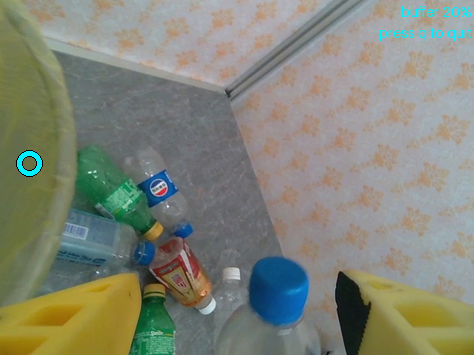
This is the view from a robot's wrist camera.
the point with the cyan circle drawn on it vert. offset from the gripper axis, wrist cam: 14 millimetres up.
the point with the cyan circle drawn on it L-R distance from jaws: 107 millimetres left.
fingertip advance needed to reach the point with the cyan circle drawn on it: 66 millimetres.
